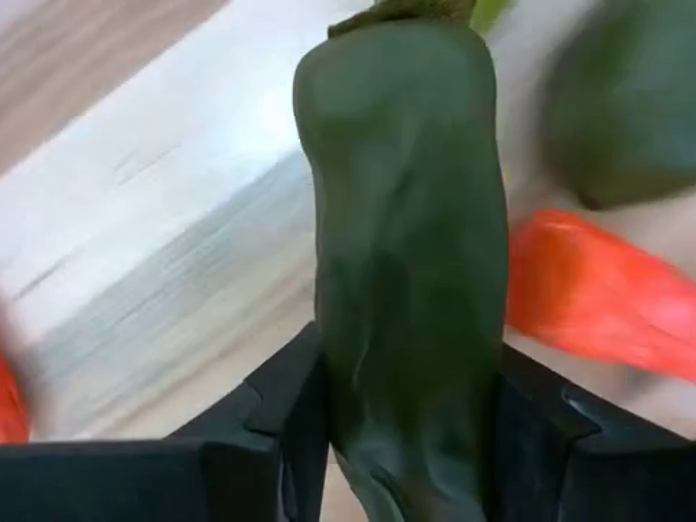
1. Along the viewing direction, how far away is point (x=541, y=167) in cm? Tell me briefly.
Around 14.6 cm.
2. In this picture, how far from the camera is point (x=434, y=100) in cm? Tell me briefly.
7.3 cm, roughly.
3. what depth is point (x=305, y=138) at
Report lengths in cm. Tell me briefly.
Roughly 8.1 cm.
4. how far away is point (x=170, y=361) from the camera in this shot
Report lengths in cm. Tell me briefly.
14.9 cm or so.
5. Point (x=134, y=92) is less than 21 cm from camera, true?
Yep
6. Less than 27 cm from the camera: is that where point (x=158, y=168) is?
Yep
